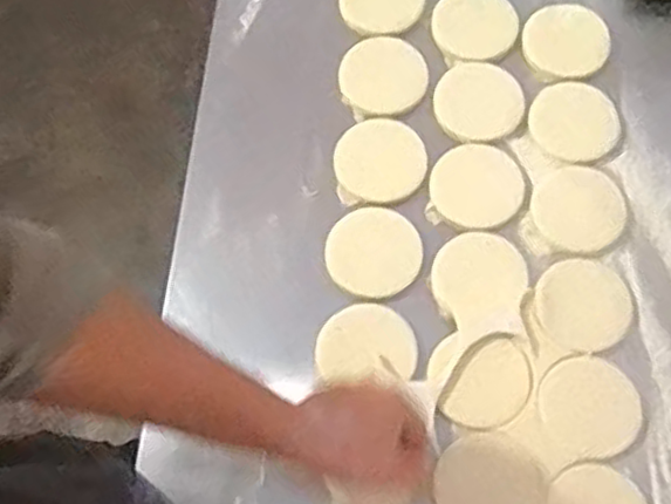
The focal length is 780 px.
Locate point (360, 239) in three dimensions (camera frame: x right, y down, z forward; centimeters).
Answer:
(2.5, -1.3, 80.8)

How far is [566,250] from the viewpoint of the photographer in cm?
81.0

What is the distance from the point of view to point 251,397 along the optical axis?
20.24 inches

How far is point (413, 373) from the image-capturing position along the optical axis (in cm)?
75.3

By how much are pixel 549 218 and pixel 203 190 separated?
0.364 meters

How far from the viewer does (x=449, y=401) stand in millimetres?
746

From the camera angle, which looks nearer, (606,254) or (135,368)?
(135,368)

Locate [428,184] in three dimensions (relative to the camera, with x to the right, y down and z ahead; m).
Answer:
(0.098, -0.072, 0.829)

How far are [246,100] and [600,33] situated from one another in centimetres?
40.6

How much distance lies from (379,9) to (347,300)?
0.348 m

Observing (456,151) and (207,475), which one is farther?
(456,151)

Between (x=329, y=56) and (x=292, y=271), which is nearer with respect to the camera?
(x=292, y=271)

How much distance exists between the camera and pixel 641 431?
73.7 cm

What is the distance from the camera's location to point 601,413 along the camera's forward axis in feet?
2.432

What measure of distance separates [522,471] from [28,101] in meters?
1.455

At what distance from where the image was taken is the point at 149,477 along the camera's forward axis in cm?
73.8

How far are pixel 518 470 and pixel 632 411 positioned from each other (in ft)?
0.408

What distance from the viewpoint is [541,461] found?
2.392 ft

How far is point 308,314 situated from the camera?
77.9 centimetres

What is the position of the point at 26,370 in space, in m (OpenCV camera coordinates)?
(-0.167, 0.064, 0.422)

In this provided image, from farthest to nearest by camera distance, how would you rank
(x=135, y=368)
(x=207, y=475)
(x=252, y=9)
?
(x=252, y=9) → (x=207, y=475) → (x=135, y=368)

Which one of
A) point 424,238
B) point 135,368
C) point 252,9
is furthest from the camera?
point 252,9

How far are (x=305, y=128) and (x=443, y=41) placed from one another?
19.2cm
